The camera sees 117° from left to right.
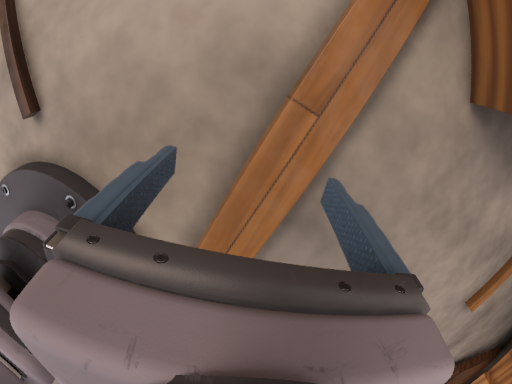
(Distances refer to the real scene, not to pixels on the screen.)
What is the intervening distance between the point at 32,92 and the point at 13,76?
5.6 centimetres

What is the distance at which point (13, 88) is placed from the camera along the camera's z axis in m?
0.28

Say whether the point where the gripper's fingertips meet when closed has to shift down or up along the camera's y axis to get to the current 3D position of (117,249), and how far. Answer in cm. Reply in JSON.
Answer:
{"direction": "down", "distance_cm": 3.2}

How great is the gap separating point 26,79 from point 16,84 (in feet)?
0.07

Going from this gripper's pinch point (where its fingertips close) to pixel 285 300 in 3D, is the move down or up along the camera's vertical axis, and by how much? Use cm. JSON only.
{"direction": "down", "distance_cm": 4.5}

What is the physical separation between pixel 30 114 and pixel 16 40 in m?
0.16

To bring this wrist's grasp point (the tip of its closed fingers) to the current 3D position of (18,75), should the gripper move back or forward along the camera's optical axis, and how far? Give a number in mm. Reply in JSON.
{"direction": "forward", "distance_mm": 65}

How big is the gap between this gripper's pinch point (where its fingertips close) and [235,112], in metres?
0.18

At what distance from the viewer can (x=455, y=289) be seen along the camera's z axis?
547mm

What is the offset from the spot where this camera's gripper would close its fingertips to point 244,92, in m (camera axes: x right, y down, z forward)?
(-0.013, -0.127, 0.131)

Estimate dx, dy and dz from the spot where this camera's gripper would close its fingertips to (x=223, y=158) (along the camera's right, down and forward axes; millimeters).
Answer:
(-46, -37, 175)

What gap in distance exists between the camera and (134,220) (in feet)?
0.42

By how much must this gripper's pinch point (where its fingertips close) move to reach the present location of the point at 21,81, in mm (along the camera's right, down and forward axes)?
(-419, -185, 73)

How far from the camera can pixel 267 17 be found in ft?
0.95

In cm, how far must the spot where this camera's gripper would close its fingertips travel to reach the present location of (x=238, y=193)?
15.8

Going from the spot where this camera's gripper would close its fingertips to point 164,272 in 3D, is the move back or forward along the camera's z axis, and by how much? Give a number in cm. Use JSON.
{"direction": "back", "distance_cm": 14.3}

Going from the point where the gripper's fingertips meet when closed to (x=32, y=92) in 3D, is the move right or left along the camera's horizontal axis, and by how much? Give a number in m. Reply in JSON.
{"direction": "left", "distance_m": 0.411}

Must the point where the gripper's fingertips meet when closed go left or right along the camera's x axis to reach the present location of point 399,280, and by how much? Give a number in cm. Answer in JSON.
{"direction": "right", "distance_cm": 5.9}

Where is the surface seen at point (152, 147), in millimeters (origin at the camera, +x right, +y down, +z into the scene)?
(-165, -71, 373)

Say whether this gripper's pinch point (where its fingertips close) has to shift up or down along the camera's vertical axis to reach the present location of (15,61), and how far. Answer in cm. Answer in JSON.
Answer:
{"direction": "up", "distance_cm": 22.3}
